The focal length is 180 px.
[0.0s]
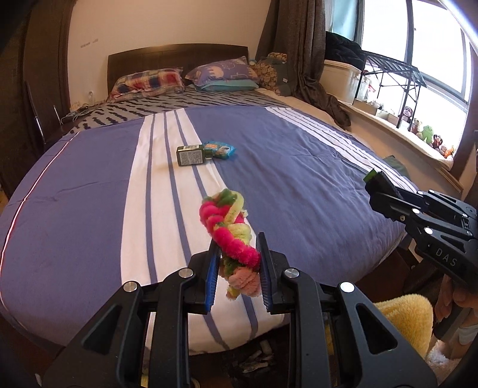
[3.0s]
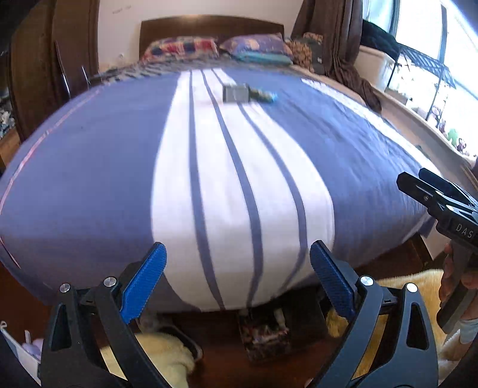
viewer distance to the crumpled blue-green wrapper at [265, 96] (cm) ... 39.2
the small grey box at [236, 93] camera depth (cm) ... 36.6
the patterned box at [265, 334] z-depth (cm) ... 44.0
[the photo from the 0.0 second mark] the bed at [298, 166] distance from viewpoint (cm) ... 43.7
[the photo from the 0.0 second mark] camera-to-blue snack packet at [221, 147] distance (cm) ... 43.6
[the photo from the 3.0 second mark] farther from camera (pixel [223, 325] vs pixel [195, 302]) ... pixel [223, 325]
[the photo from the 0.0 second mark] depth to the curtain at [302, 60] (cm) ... 116.6
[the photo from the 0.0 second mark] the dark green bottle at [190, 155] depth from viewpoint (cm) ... 39.1
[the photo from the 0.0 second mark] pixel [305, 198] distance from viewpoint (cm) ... 33.6
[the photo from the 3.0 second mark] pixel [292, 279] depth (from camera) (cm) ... 21.9
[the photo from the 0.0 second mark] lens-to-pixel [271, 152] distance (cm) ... 48.3
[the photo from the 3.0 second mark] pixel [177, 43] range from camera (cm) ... 105.8
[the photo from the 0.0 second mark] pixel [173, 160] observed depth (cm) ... 42.6
